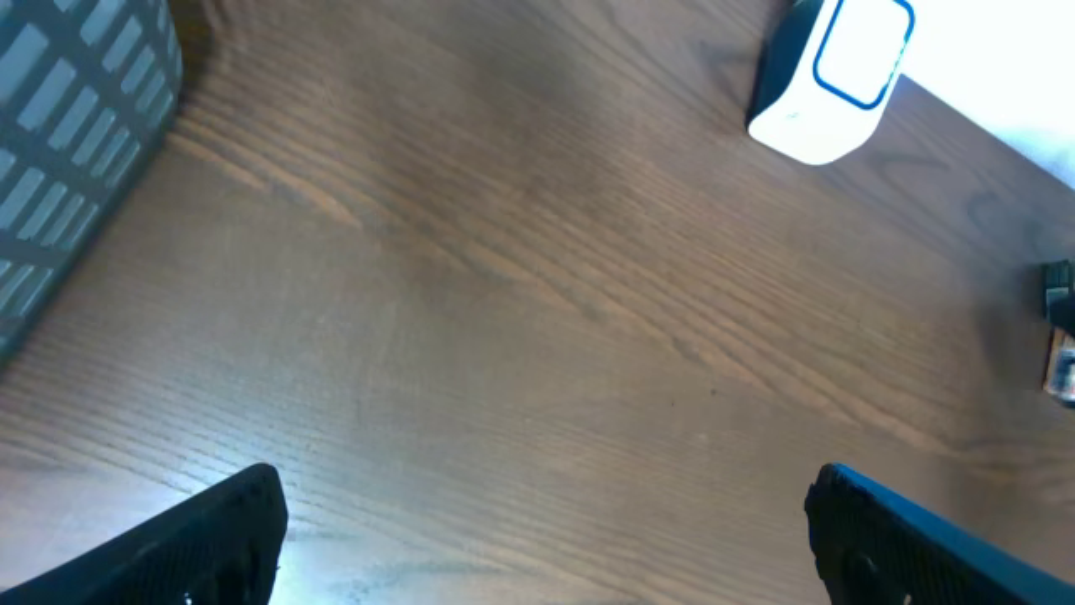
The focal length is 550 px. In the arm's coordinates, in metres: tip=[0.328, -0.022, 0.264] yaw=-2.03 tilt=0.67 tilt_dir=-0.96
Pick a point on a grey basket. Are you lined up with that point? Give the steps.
Grey basket: at (91, 61)
Going straight down, the gripper lands at: (385, 400)
Offset right in the image ≈ -0.125 m
Offset up in the image ≈ 0.133 m
Image right, in the arm's axes = (cos(yaw), sin(yaw)) = (cos(-2.03), sin(-2.03)) = (-0.443, -0.896)
Image up, in the arm's axes = (-sin(yaw), cos(yaw)) = (0.896, -0.443)
Move = offset right · image right + offset up · image up = -0.125 · (-0.443, -0.896) + 0.133 · (0.896, -0.443) = (0.175, 0.053) m
Goal = tip + move = (0.328, -0.022) + (0.175, 0.053) = (0.503, 0.031) m
Distance to move = √(0.175² + 0.053²) = 0.183 m
Lined up (within 0.02 m)? 0.183 ≥ 0.02, so no
